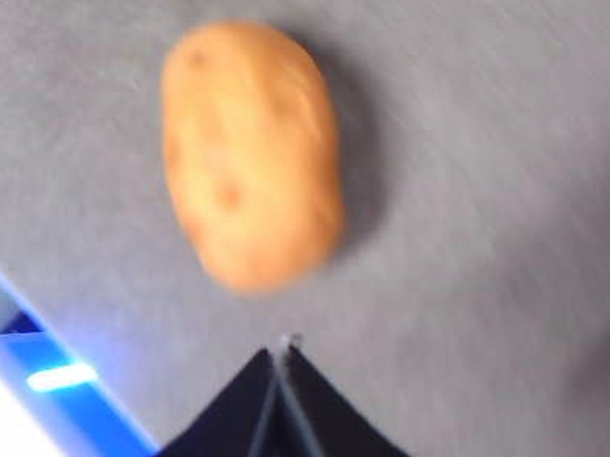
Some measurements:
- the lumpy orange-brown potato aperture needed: 6 centimetres
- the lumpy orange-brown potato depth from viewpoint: 22 centimetres
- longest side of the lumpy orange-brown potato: 9 centimetres
